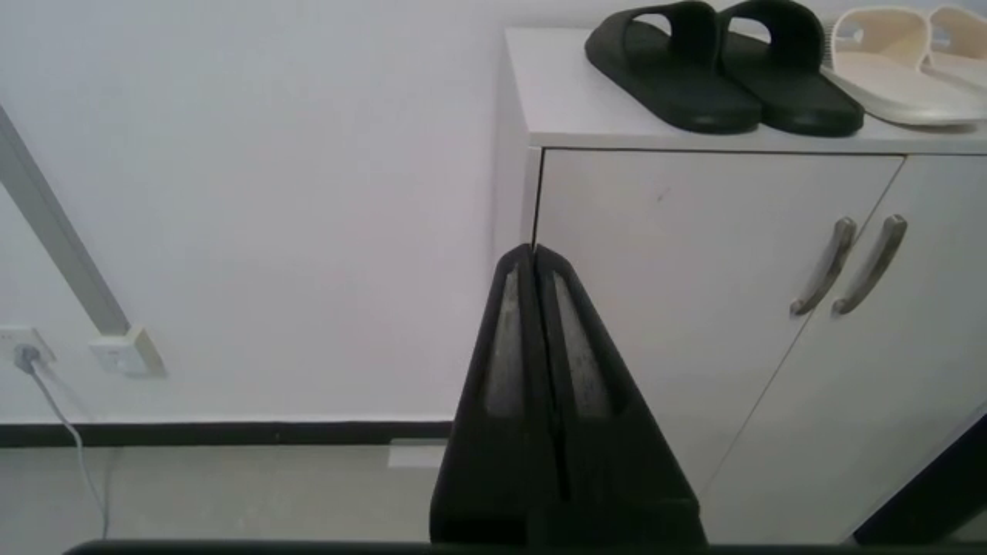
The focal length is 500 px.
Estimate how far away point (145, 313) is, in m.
0.603
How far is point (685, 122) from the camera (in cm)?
25.6
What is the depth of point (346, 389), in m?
0.708
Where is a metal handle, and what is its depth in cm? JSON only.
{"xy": [896, 225], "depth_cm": 29.5}
